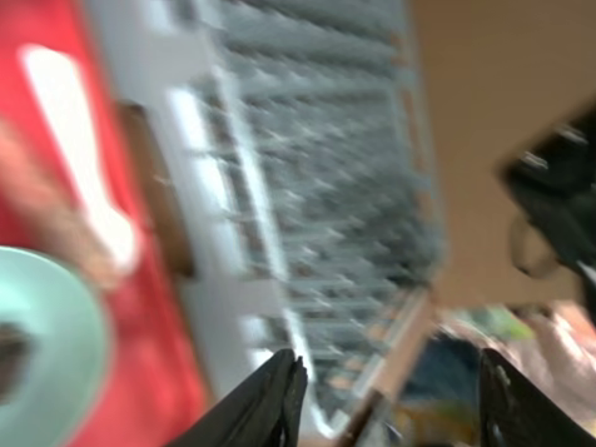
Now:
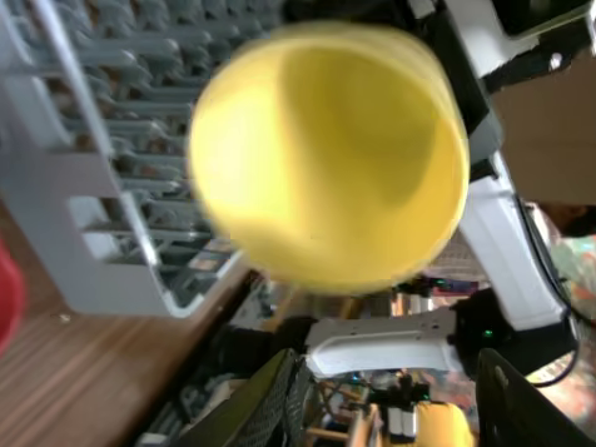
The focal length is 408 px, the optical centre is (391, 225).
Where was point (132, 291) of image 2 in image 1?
hidden
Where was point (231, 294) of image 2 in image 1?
[358, 420]
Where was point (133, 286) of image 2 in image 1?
hidden
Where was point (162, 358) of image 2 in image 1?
out of view
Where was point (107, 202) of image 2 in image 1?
[273, 321]
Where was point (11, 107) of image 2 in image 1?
[215, 245]
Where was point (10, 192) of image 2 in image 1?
[201, 316]
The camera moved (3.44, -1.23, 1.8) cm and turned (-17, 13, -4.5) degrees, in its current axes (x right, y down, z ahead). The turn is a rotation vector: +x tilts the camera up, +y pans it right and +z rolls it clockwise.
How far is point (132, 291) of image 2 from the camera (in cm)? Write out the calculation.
Match in image 1: hidden, so can't triangulate
Estimated depth: about 33.6 cm
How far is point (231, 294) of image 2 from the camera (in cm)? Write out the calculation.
Match in image 1: (358, 420)
Lens distortion: small
Without the rotation = (358, 420) rotated by (17, -13, 4.5) degrees = (258, 285)
Disparity in x = 258 - 231 = 27 px
Pixels from centre = 258 - 391 = -133 px
Depth = (focal length * move right - pixels from centre * move ahead) / disparity = (408 * 3.44 - (-133) * 1.8) / 27 = (1403.52 - (-239.4)) / 27 = 1642.92 / 27 = 60.8 cm
